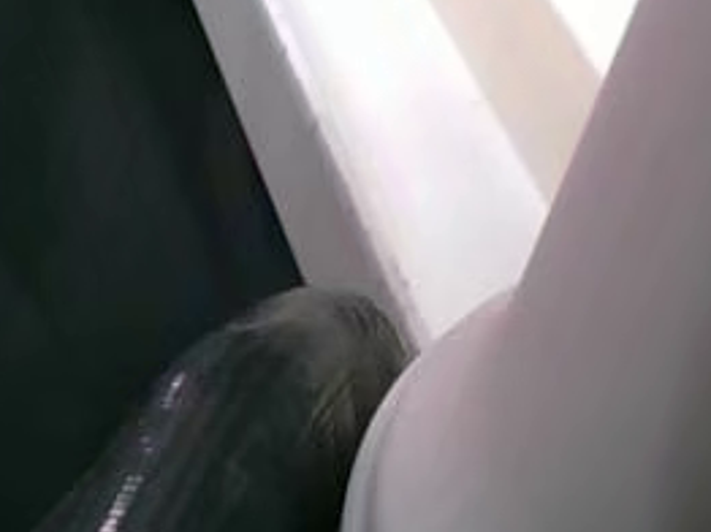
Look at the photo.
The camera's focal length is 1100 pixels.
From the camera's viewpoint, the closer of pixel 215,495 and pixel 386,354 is pixel 215,495.
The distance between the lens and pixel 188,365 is 75 mm.
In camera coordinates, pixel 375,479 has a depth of 69 mm.
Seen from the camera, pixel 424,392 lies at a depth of 71 mm.
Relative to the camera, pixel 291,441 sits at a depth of 71 mm.
